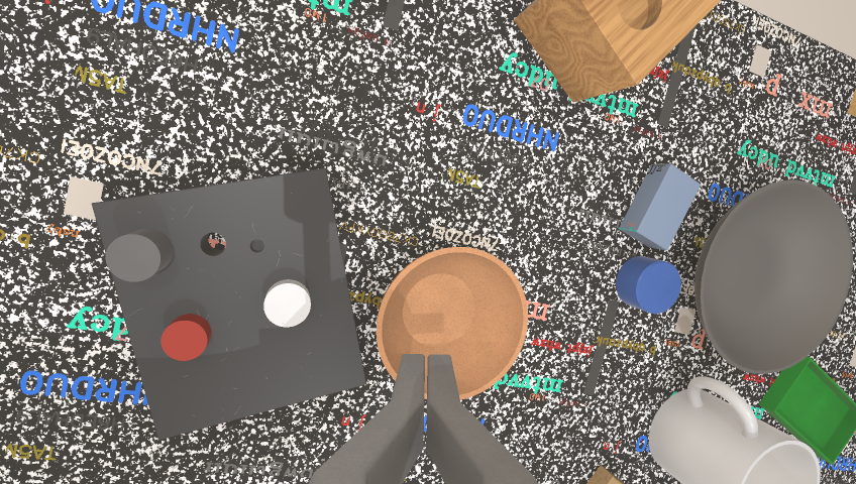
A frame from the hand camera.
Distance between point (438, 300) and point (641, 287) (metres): 0.166
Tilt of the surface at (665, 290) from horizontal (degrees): 0
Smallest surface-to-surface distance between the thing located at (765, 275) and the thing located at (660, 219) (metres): 0.026
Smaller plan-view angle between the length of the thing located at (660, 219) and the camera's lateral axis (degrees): 62
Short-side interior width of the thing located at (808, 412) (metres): 0.060
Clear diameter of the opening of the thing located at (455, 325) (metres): 0.102
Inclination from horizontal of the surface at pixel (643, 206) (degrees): 89
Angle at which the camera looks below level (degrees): 73
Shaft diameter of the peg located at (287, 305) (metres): 0.028
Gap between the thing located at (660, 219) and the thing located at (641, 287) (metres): 0.009
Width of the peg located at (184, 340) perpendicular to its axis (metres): 0.025
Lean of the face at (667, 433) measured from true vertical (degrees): 0
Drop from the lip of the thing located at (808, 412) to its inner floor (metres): 0.013
